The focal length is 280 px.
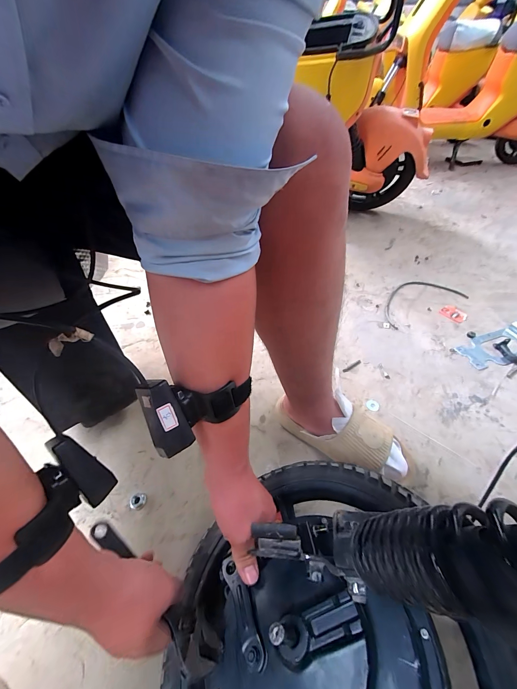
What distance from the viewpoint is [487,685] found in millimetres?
233

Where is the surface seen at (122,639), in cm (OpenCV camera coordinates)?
(-12.2, 26.5, 25.0)

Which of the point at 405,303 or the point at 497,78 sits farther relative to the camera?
the point at 497,78

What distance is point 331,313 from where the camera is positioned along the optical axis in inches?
14.39

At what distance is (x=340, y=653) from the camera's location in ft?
0.79

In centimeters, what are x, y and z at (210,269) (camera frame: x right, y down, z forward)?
(-3.9, -6.0, 22.5)

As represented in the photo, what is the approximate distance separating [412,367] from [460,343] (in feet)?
0.58

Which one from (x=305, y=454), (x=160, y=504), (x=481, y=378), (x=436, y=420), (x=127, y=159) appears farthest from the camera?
(x=481, y=378)

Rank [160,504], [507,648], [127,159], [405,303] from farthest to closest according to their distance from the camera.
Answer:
[405,303] > [160,504] > [507,648] > [127,159]

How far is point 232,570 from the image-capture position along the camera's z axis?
32.1 cm

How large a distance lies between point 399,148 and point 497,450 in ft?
3.57

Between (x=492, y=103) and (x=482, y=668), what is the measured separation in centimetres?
238.1

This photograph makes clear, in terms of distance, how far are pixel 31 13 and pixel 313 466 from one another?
473 mm

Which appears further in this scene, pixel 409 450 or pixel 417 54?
pixel 417 54

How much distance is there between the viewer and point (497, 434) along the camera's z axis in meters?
0.59

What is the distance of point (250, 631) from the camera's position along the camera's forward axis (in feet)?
0.90

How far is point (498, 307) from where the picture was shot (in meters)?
0.88

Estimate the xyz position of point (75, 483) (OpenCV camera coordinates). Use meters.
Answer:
(-0.160, 0.121, 0.242)

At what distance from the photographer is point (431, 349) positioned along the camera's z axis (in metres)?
0.76

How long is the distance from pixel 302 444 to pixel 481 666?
0.35 metres

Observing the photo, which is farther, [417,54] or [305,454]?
[417,54]

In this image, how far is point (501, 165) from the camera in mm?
1776

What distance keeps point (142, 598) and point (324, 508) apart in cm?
31.8
